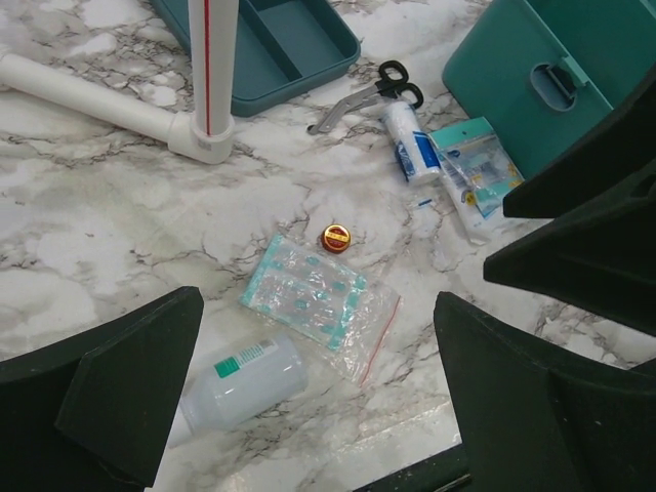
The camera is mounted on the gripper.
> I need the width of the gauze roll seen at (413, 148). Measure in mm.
Roughly 33 millimetres.
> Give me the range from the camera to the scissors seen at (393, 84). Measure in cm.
Roughly 43.2 centimetres.
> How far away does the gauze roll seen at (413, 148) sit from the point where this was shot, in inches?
Roughly 15.2 inches.
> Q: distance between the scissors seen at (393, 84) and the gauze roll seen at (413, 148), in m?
Roughly 0.094 metres.
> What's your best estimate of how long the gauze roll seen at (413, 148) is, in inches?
Roughly 3.4 inches.
